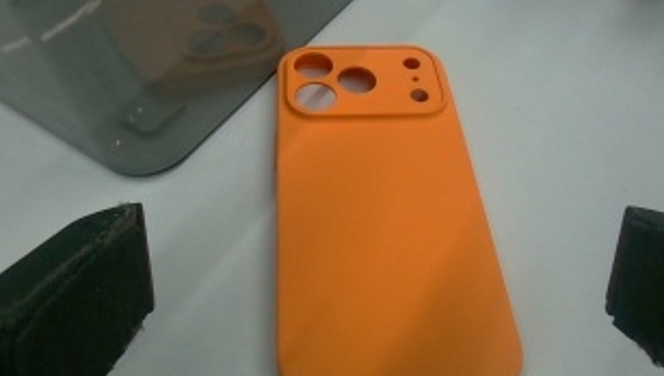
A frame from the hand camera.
Input: Which has the larger distance to the camera, the spot at pixel (72, 284) or the spot at pixel (158, 122)?
Output: spot at pixel (158, 122)
Input: At what distance from the camera does the spot at pixel (567, 336) appear? In centimeters, please. Number only.
Output: 15.8
Input: Judge whether the spot at pixel (518, 182) lies more than 10 cm away from the camera. (Y/N)
Output: Y.
Input: Please tell me whether the spot at pixel (645, 277) or the spot at pixel (457, 124) is farther from the camera.
Output: spot at pixel (457, 124)
Input: Depth estimate for the spot at pixel (533, 199), please. In centimeters, please. Number only.
Output: 18.8
